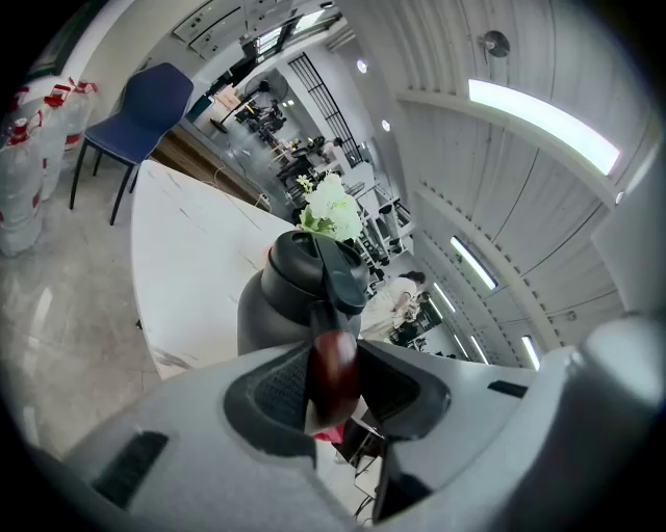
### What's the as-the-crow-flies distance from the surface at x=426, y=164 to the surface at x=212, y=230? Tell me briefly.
Best guess: 349 cm.

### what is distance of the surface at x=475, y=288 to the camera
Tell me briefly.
The depth is 315 cm.

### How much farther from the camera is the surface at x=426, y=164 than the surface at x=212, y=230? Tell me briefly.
Around 216 cm, I think.

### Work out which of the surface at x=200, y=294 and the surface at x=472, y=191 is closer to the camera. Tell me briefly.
Closer: the surface at x=200, y=294

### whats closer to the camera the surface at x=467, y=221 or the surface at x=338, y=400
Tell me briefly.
The surface at x=338, y=400.

